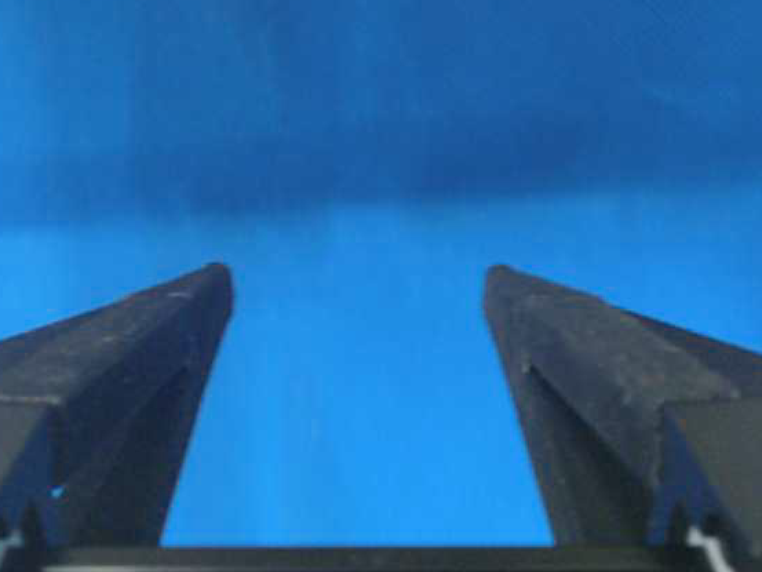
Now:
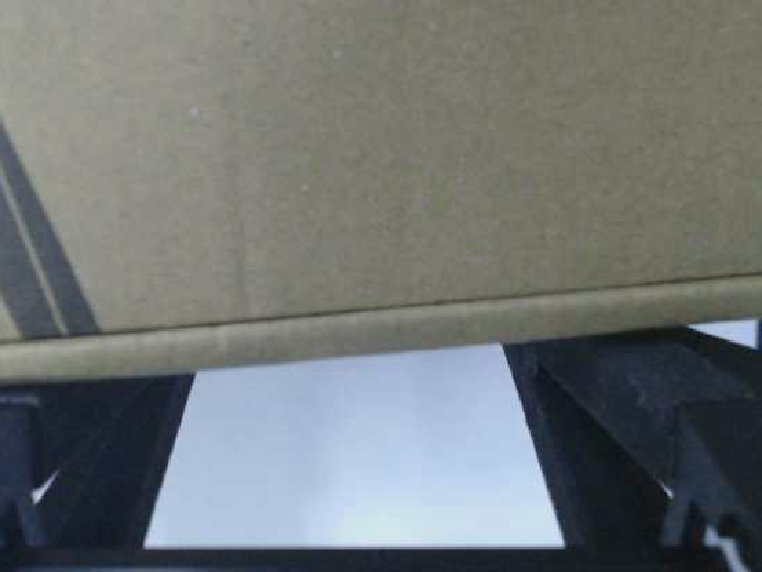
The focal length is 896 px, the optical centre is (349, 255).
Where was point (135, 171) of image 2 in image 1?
out of view
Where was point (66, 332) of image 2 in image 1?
out of view
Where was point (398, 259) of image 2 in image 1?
out of view
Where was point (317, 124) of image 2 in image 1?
out of view
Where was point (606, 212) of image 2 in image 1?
out of view
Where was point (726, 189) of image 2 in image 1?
out of view
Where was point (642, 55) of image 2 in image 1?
out of view
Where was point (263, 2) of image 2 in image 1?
out of view
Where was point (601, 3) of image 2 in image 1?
out of view
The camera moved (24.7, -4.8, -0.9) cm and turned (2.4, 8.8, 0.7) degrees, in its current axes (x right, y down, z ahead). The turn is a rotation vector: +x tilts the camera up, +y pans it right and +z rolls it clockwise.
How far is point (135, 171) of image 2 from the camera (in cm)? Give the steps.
In image 1: out of view, so can't triangulate
Depth ≈ 8.7 cm
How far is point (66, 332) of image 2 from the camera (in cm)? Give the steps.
In image 1: out of view, so can't triangulate
Depth ≈ 9.4 cm
